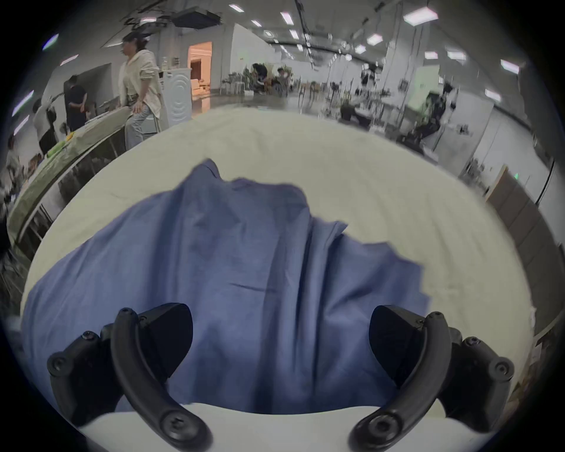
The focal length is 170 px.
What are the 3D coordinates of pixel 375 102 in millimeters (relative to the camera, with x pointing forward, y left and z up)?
(2609, -2028, 2715)

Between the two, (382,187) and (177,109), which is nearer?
(382,187)

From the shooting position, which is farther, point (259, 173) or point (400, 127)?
point (400, 127)

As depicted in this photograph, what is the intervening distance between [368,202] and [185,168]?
28.0cm

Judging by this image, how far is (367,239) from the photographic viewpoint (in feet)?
0.549

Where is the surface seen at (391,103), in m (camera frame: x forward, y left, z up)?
(2.346, -2.259, 2.564)

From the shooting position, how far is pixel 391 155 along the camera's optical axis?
1.396 feet

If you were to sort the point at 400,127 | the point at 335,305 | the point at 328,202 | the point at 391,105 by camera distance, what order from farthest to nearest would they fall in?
the point at 400,127 > the point at 391,105 > the point at 328,202 > the point at 335,305

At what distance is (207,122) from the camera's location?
1.354 ft

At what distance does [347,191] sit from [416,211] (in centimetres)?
13.7

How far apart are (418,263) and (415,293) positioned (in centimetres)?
4.7

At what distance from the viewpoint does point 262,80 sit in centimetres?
440.3

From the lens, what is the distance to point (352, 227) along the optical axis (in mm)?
176

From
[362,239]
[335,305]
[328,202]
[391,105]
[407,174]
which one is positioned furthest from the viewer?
[391,105]

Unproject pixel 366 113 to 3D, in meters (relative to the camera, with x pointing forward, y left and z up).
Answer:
(2.772, -1.799, 2.438)

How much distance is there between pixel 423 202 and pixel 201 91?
7895 mm

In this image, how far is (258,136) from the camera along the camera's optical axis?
33.9 centimetres

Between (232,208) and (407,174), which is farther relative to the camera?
(407,174)

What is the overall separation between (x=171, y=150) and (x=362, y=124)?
3.900 meters

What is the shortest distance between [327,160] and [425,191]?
0.845 feet

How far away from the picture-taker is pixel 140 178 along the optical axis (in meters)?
0.202

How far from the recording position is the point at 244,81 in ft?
14.305

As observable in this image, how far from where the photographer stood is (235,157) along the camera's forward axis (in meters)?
0.258
